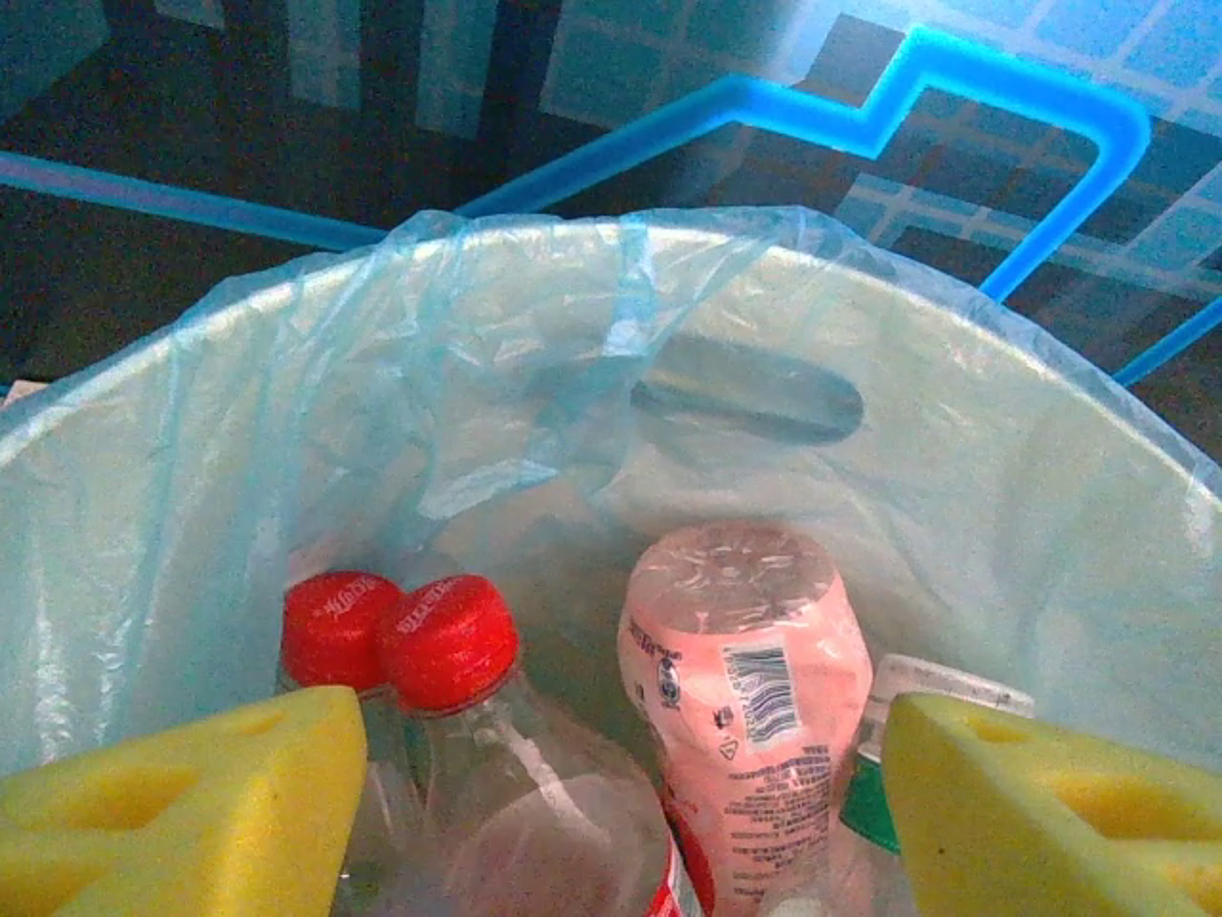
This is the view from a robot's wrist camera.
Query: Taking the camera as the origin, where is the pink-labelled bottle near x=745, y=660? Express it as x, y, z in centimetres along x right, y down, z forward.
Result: 3.4, 5.1, 18.6
